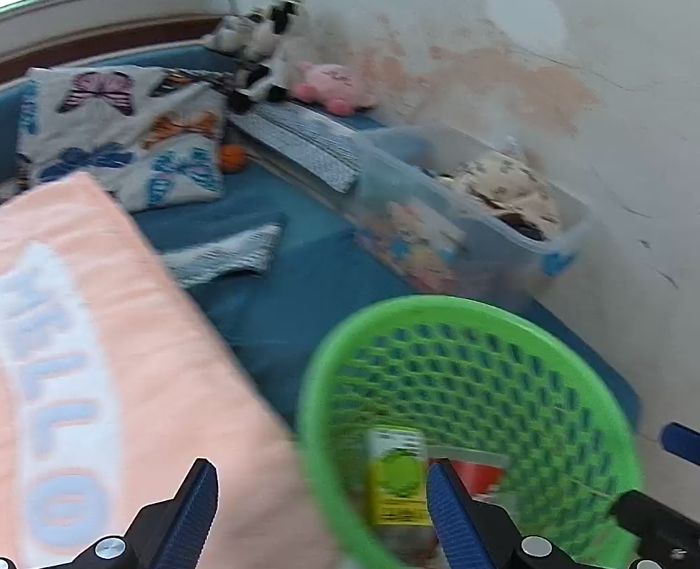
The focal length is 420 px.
Q1. What's the distance between the surface at x=205, y=221 and the surface at x=418, y=116, in cm? A rough figure will do. Write numbers in words.
A1. fifty-nine centimetres

Q2. What's the distance between the surface at x=515, y=263 and the surface at x=115, y=236, in cm? A rough figure will do. Write numbers in words.
A2. fifty-seven centimetres

Q3. What's the distance between the surface at x=531, y=467 and the surface at x=127, y=485, in cm? A rough figure will do. Write numbers in words.
A3. thirty-six centimetres

Q4. Distance of the surface at x=418, y=116 from the lens, in cm? A rough figure will do. Write numbers in words.
A4. one hundred two centimetres

Q5. What is the depth separation between the surface at x=127, y=485 and the surface at x=531, y=467, the farther of the two, in cm? A rough figure will do. Write numbers in words.
A5. seventeen centimetres

